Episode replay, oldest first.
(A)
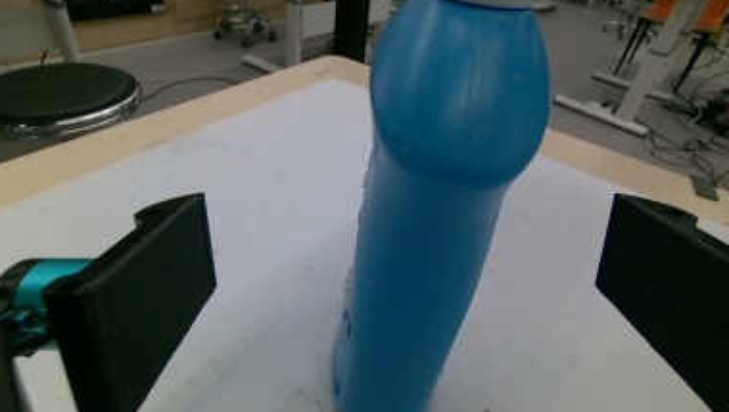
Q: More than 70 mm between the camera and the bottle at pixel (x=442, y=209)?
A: yes
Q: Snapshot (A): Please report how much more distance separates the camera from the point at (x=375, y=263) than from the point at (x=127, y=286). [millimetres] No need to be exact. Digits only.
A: 63
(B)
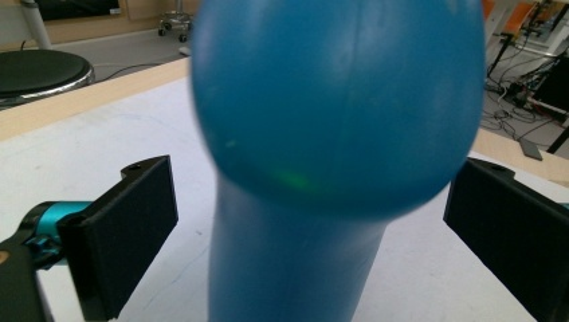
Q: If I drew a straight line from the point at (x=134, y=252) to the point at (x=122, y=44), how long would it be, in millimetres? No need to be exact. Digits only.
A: 2494
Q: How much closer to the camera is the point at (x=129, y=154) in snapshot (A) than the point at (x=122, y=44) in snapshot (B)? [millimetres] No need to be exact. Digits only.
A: 1740
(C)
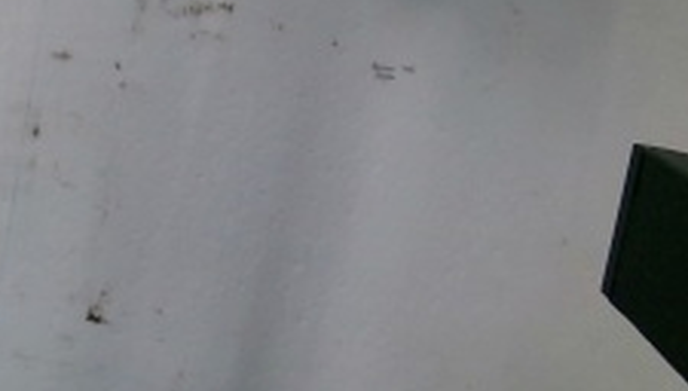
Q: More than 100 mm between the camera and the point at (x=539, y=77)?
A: yes
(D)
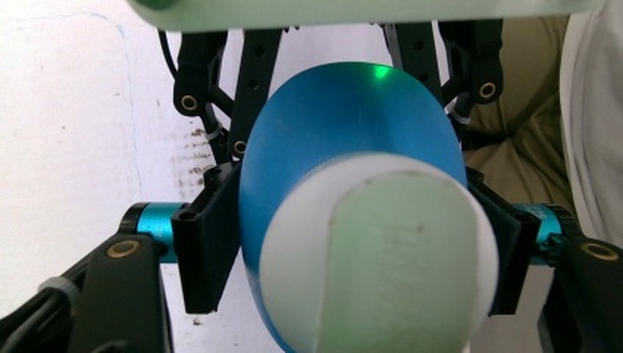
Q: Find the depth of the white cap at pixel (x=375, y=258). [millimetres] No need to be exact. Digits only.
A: 54
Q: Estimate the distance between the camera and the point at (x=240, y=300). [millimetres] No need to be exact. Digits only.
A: 302
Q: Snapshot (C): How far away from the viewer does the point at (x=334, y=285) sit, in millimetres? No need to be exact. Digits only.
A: 253
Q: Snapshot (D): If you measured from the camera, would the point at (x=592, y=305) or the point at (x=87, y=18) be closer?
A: point at (x=592, y=305)
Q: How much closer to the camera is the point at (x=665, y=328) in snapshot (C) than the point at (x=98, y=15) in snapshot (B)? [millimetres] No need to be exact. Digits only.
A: 1949
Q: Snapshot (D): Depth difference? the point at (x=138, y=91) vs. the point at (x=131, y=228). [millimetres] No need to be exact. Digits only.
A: 215
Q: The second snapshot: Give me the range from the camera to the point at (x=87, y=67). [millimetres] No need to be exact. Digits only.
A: 849
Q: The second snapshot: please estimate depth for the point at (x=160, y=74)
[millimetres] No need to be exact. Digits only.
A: 417
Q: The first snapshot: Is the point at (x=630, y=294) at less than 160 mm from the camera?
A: yes
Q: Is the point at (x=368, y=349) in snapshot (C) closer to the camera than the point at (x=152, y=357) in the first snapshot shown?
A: no
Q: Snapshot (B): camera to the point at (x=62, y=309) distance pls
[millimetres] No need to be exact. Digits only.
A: 148
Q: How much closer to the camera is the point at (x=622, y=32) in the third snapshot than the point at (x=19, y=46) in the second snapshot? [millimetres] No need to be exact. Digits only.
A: 1078
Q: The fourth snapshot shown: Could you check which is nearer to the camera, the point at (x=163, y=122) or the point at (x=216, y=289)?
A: point at (x=216, y=289)
